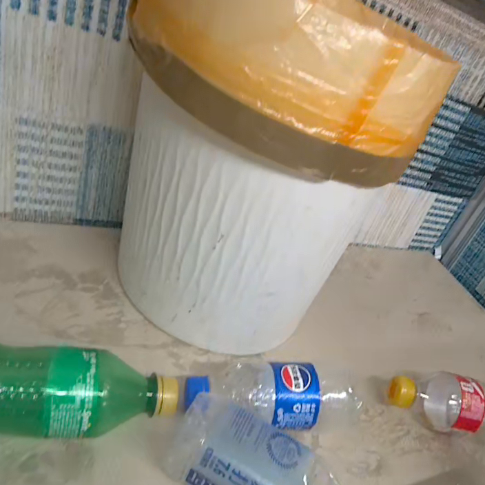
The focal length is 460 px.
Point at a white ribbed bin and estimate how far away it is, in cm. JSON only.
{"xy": [236, 235], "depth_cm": 38.0}
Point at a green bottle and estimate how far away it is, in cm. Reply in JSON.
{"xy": [47, 390], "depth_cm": 30.6}
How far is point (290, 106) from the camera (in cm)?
30.5
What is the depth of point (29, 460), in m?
0.32
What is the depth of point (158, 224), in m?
0.41
